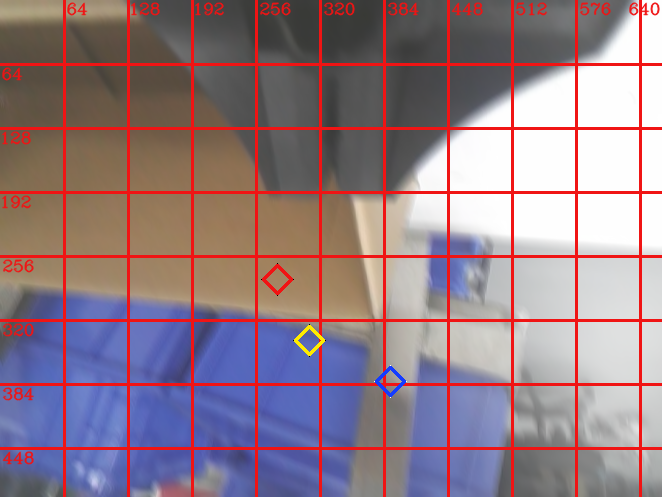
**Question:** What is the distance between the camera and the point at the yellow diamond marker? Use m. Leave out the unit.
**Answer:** 0.734

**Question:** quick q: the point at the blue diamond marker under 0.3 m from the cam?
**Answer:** nope

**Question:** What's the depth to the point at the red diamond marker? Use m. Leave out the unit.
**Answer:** 0.421

